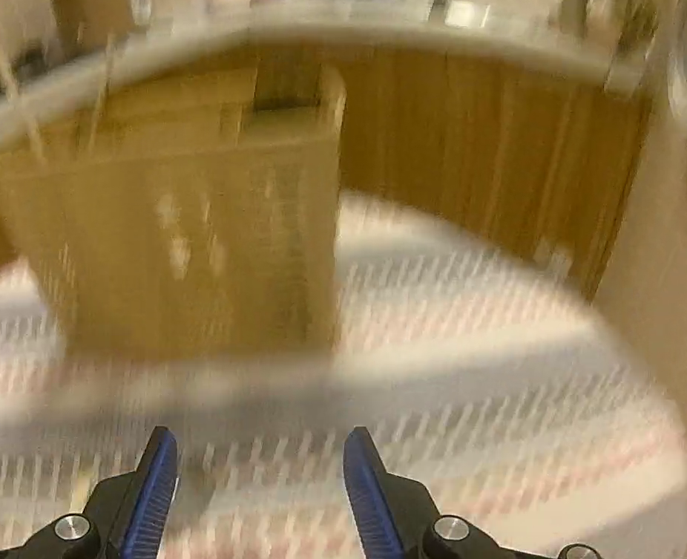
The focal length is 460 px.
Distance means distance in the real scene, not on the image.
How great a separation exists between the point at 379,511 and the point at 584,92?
44.58 inches

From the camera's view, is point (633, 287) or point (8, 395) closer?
point (8, 395)

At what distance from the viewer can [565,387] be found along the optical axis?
26.7 cm

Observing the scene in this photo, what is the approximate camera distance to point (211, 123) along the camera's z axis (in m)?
0.250

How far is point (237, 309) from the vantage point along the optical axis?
0.846ft

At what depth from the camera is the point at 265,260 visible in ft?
0.780

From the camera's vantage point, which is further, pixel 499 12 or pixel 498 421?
pixel 499 12

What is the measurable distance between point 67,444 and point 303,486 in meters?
0.145

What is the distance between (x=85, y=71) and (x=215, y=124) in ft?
1.930

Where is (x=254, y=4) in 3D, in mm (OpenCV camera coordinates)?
(-271, -1007, 1422)

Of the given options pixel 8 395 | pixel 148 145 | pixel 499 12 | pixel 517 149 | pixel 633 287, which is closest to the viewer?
pixel 148 145

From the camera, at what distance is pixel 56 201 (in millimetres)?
199

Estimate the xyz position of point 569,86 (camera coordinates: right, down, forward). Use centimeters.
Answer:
(55.1, -46.4, 92.7)

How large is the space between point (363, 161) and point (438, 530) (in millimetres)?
1234

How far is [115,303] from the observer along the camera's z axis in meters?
0.249

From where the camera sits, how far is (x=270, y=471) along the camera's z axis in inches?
8.75

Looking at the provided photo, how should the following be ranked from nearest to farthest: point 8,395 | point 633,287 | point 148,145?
1. point 148,145
2. point 8,395
3. point 633,287

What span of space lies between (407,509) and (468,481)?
0.156 metres

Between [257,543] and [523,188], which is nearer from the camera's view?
[257,543]

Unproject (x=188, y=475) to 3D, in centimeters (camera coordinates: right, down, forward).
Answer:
(-8.0, 10.4, 21.6)

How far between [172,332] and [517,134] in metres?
1.043

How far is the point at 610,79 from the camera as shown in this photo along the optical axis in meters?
0.840

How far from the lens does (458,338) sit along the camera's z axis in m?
0.298
